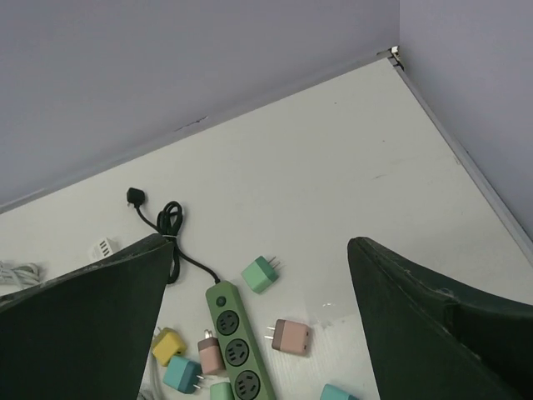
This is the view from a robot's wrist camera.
[request] Reading the image line by line, starting at the top like a page of text, which of the green power strip or the green plug seen at (260,274) comes later?
A. the green plug
B. the green power strip
[reply] B. the green power strip
[request] Reading the picture as a north-up map, is the pink-brown plug seen at (291,337) further north than the green plug seen at (260,274)?
A. yes
B. no
[reply] B. no
